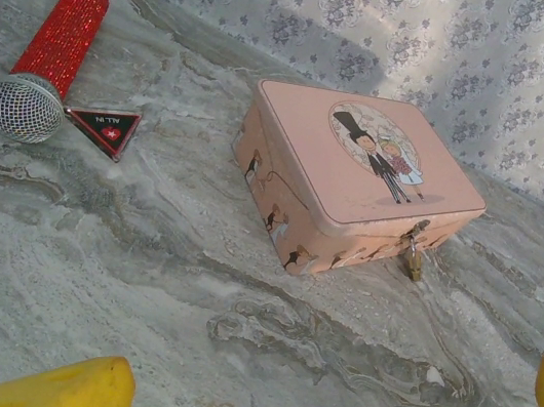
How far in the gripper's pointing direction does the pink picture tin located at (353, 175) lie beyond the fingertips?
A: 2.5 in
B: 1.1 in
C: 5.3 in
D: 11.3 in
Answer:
D
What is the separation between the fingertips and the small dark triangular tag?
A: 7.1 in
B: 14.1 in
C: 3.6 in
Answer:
B
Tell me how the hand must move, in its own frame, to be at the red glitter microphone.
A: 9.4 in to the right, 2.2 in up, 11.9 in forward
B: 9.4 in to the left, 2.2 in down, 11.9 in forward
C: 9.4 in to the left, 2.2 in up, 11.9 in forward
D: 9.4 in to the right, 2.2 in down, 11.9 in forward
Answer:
C
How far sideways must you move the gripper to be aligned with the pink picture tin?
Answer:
0.8 in to the right
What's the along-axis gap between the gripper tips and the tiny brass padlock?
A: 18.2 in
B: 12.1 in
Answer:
B
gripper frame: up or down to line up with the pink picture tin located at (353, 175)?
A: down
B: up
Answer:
A
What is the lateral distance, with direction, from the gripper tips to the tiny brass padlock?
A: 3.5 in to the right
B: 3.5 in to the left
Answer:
A
